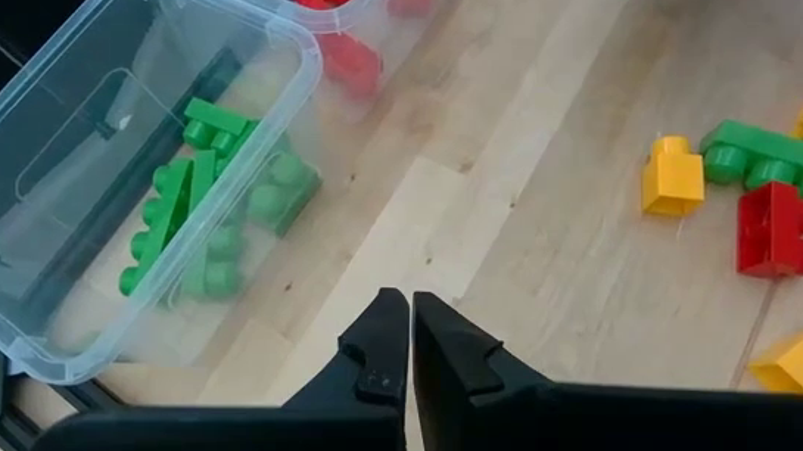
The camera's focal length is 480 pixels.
Q1. Suppose the red block at (777, 254) and a cup placed at the exact middle of the image trade positions. Which way does the red block at (777, 254) travel, right or left?
1) left
2) right
A1. 1) left

Q2. For someone standing behind the camera and looking the same way, is the yellow block at (672, 179) to their right or left?
1) left
2) right
A2. 2) right

Q3. Where should a highlight box go to cover the red block at (777, 254), right or left?
1) left
2) right
A3. 2) right

